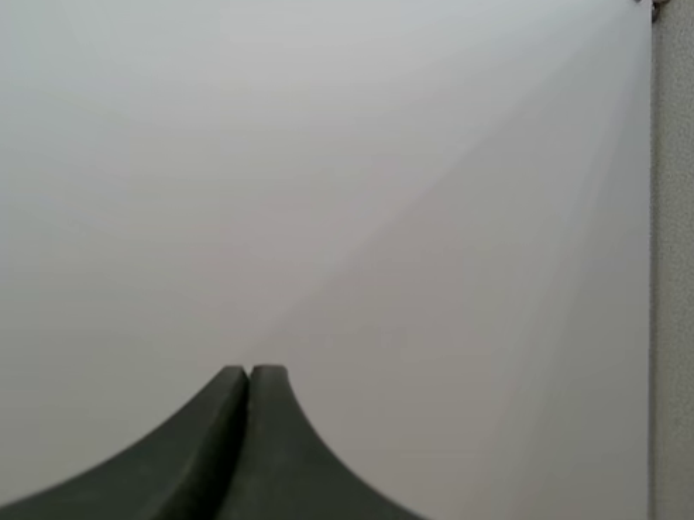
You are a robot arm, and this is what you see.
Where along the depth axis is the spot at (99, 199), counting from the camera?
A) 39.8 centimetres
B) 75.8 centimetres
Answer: A
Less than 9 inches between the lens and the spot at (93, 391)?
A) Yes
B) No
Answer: B
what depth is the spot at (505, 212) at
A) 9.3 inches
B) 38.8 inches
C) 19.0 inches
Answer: C
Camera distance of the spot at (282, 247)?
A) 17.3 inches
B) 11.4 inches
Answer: A
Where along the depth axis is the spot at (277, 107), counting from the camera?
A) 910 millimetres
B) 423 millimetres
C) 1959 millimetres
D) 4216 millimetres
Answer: B
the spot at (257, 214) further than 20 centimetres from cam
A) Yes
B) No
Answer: A
